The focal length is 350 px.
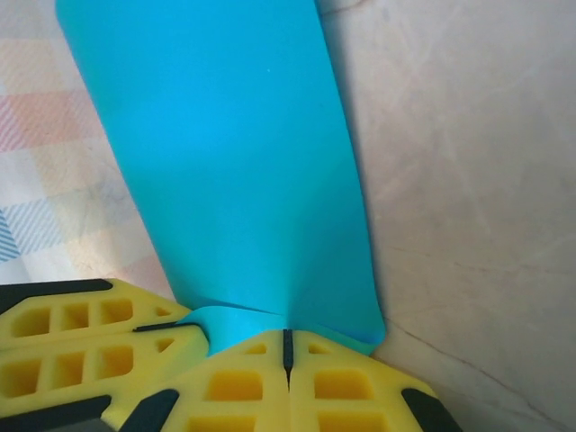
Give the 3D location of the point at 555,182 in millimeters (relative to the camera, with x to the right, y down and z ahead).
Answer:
(34, -4, 43)

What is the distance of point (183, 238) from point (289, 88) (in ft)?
0.236

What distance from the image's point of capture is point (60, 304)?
0.117 m

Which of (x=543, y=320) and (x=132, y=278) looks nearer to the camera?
(x=543, y=320)

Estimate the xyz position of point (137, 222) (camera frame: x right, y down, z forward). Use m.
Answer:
(-0.061, 0.002, 0.148)

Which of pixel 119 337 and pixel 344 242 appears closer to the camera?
pixel 344 242

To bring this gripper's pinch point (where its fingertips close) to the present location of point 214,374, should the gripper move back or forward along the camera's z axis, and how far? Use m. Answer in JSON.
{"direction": "back", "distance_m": 0.024}

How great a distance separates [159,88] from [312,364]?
8.3 cm

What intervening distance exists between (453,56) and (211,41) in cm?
5.2

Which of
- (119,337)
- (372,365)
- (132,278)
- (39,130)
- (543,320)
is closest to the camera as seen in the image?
(543,320)

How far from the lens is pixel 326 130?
0.065 m

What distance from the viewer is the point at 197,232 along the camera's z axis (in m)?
0.113

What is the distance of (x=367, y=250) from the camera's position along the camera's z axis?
67 mm

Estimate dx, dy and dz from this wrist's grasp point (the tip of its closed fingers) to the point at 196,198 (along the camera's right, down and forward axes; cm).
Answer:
(-2.8, -4.1, 1.4)

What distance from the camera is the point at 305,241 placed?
80 mm

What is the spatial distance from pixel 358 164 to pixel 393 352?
39mm

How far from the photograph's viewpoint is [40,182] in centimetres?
26.3

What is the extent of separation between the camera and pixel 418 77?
5.1 cm

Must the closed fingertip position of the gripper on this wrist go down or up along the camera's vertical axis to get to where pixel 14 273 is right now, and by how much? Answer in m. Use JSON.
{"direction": "down", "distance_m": 0.057}

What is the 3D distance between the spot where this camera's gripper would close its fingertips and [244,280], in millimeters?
24

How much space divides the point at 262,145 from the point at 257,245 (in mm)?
27

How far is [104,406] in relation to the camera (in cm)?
9.5

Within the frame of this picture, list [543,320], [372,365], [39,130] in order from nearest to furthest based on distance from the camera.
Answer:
[543,320] < [372,365] < [39,130]

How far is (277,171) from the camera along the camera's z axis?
0.079m

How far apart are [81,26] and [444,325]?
0.436ft

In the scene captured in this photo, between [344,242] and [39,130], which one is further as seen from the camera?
[39,130]

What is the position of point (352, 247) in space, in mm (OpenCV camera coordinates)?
(14, 6, 70)
